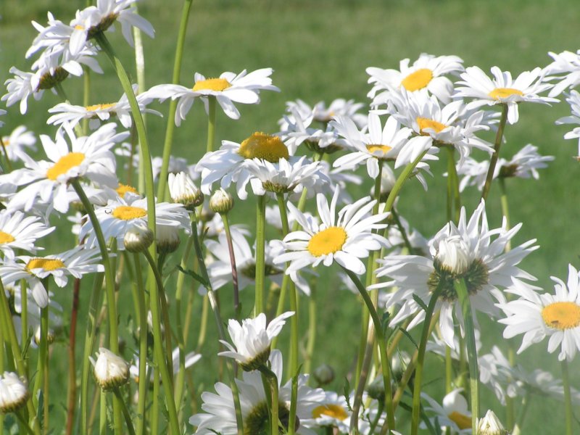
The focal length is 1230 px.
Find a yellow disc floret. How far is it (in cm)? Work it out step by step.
Pixel: (264, 148)
Edge pixels: (240, 145), (287, 150)
Apparent size = sqrt((287 - 240)^2 + (150 - 145)^2) = 47 px
Real size ≈ 2.1 cm
Distance = focal length * real size / apparent size = 1230 * 2.1 / 47 = 55.0 cm
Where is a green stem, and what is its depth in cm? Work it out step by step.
Pixel: (259, 254)
Edge pixels: (255, 315), (261, 195)
Apparent size = sqrt((261 - 255)^2 + (315 - 195)^2) = 120 px
Real size ≈ 4.9 cm
Distance = focal length * real size / apparent size = 1230 * 4.9 / 120 = 50.2 cm
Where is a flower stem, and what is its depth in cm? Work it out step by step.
Pixel: (495, 152)
Edge pixels: (484, 199), (507, 104)
Apparent size = sqrt((507 - 484)^2 + (199 - 104)^2) = 98 px
Real size ≈ 4.3 cm
Distance = focal length * real size / apparent size = 1230 * 4.3 / 98 = 54.0 cm
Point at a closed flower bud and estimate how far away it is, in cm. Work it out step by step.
Pixel: (110, 370)
Edge pixels: (98, 349), (119, 386)
Apparent size = sqrt((119 - 98)^2 + (386 - 349)^2) = 43 px
Real size ≈ 1.7 cm
Distance = focal length * real size / apparent size = 1230 * 1.7 / 43 = 48.6 cm
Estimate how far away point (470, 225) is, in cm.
48.4
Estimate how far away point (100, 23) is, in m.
0.513
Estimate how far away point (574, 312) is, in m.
0.492
